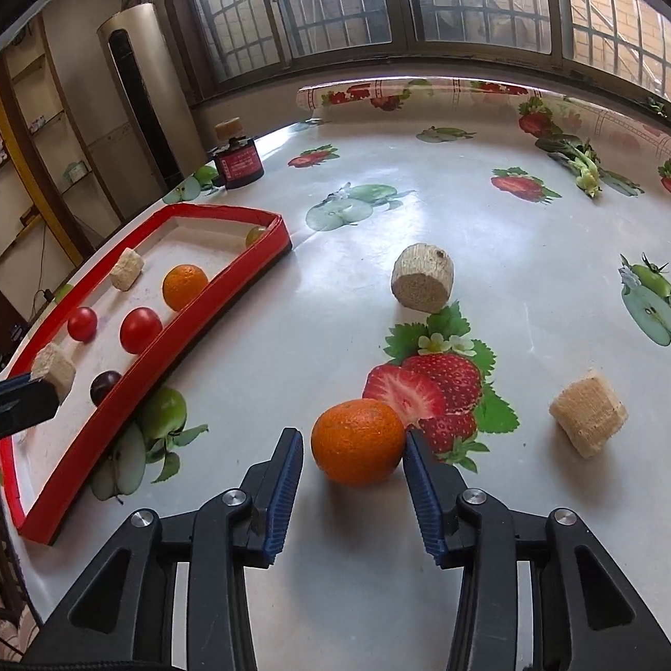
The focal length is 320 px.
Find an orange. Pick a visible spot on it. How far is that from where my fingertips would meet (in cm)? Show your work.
Where the fingertips would meet: pixel (351, 443), depth: about 12.9 cm
Orange: pixel (359, 436), depth: about 10.6 cm
Ahead = object depth - fingertip depth = 10.6 - 12.9 = -2.3 cm
Right of the fingertips: about 0.2 cm
Down from the fingertips: about -0.9 cm
Total distance = sqrt(ahead^2 + right^2 + down^2) = sqrt((-2.3)^2 + 0.2^2 + (-0.9)^2) = 2.5 cm
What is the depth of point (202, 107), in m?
1.371
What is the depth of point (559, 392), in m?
0.133
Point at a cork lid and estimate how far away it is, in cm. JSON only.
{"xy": [230, 129], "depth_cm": 29.1}
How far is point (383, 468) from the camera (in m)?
0.108
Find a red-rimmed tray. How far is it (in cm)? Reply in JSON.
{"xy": [158, 360], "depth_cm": 16.3}
